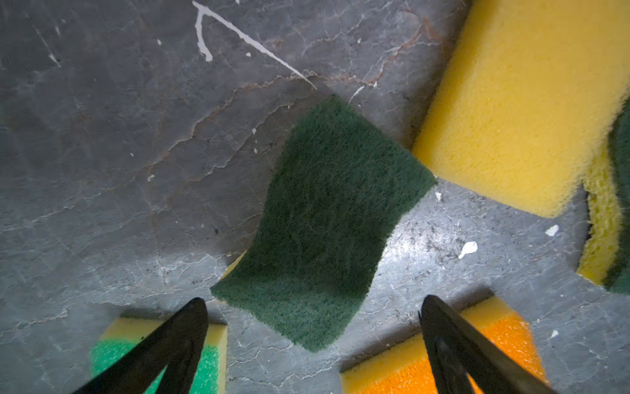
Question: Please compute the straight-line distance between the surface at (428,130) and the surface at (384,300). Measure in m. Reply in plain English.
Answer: 0.099 m or so.

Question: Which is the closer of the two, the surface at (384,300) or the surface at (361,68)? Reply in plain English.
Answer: The surface at (361,68) is in front.

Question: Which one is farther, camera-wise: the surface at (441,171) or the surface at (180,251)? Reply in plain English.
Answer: The farther one is the surface at (180,251).

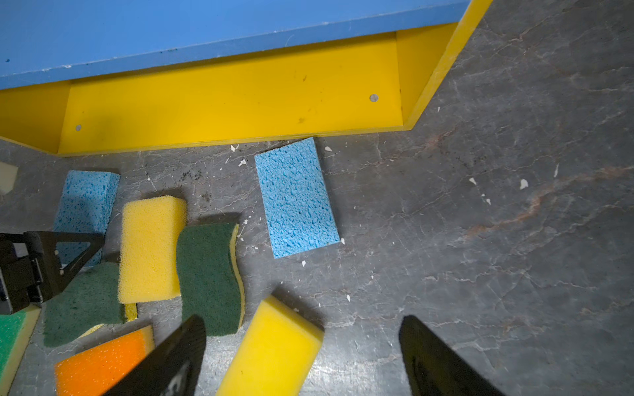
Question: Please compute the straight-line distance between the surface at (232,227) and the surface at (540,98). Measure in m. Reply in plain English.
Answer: 0.366 m or so.

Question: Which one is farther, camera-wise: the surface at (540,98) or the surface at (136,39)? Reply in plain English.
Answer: The farther one is the surface at (540,98).

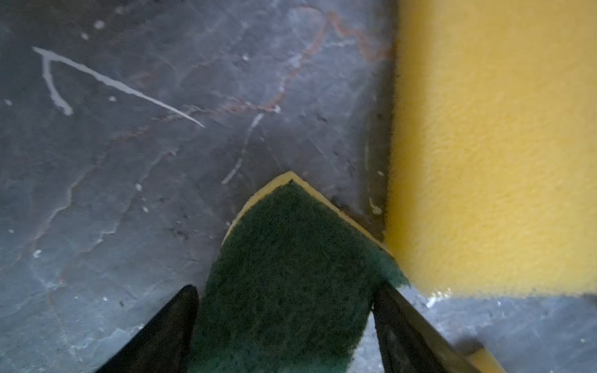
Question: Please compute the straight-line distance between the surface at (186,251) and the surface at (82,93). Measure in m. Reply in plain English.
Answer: 0.075 m or so.

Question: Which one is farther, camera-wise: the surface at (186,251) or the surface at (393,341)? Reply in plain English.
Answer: The farther one is the surface at (186,251).

